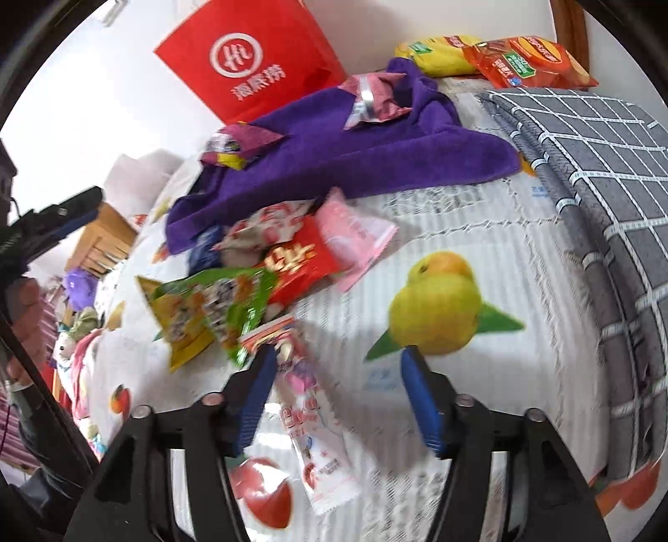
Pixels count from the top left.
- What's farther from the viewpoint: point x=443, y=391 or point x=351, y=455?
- Point x=351, y=455.
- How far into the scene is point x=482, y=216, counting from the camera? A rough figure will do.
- 15 cm.
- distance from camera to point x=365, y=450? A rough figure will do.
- 11 cm.
